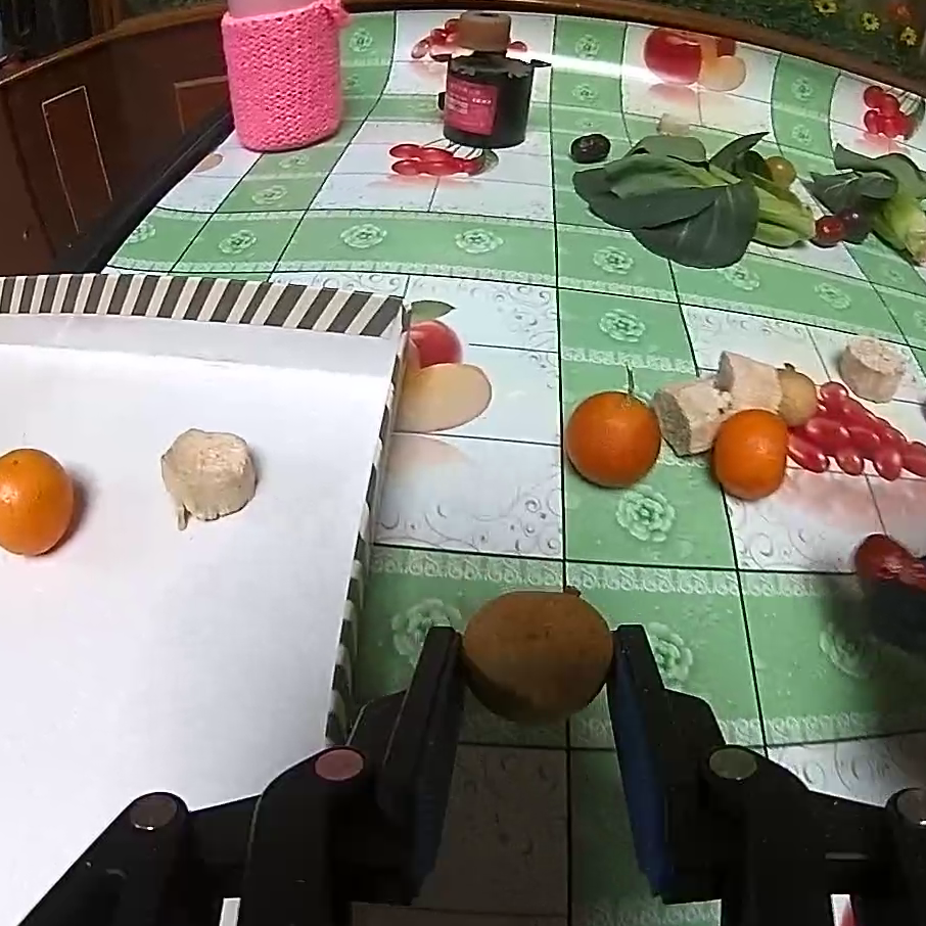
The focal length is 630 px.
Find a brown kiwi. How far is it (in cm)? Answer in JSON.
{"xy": [537, 644], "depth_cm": 10.7}
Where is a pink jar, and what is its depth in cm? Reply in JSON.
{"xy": [284, 68], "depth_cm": 30.4}
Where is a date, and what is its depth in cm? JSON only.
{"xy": [882, 556], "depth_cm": 16.3}
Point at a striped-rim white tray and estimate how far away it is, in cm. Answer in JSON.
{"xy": [154, 295], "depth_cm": 19.9}
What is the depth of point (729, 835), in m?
0.069
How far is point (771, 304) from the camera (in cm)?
29.6
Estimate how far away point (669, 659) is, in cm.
17.8
